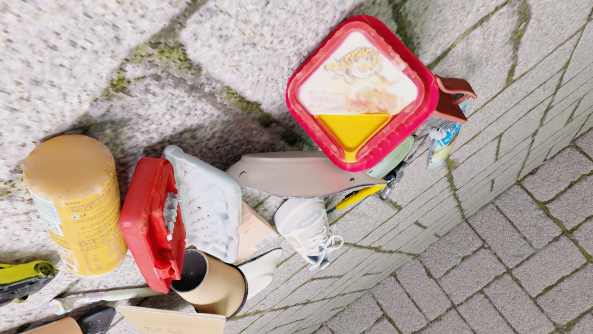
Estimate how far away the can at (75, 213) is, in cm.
34.9
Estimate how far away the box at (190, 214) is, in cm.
43.4
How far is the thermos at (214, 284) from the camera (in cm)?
62.9
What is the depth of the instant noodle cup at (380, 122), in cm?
42.1
